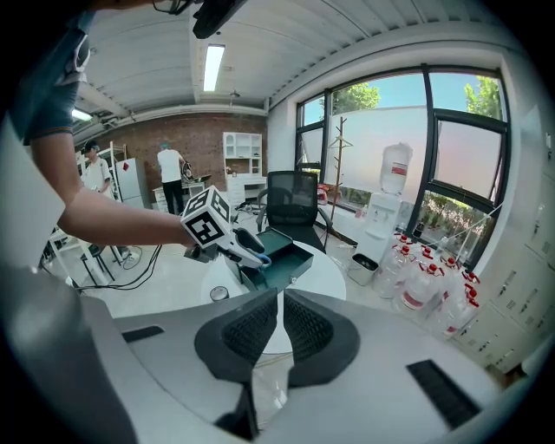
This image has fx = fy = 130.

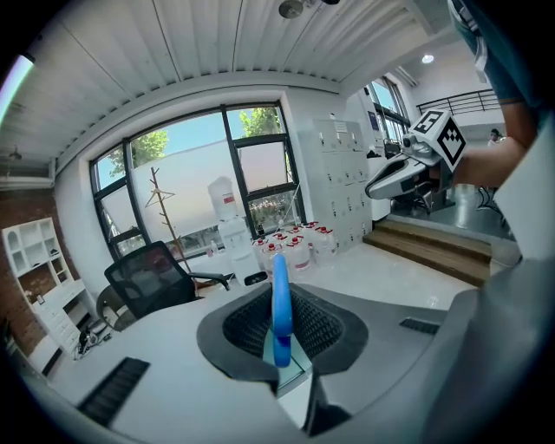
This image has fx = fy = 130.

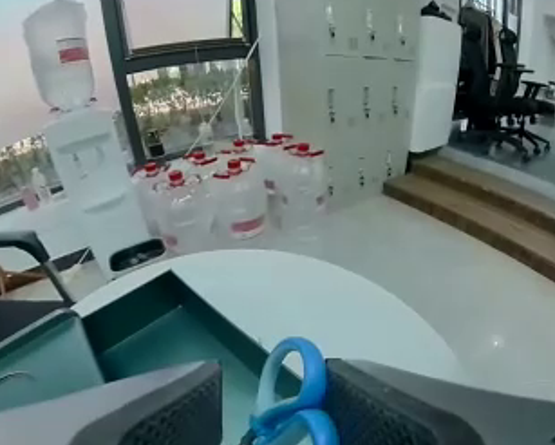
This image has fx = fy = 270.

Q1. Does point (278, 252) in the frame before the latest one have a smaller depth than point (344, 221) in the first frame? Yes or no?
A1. yes

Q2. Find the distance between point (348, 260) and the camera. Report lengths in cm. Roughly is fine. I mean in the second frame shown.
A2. 174 centimeters

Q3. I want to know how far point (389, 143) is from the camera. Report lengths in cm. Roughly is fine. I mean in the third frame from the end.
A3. 142 centimeters

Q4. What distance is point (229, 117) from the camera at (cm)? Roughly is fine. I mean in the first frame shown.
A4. 300 centimeters

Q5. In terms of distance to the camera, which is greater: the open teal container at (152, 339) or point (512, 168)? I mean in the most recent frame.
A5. point (512, 168)

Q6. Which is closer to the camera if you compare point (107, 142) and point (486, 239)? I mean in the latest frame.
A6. point (107, 142)

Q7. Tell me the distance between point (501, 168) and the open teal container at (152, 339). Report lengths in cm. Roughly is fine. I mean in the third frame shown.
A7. 265 centimeters

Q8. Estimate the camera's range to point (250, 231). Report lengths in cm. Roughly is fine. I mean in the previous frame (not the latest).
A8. 224 centimeters

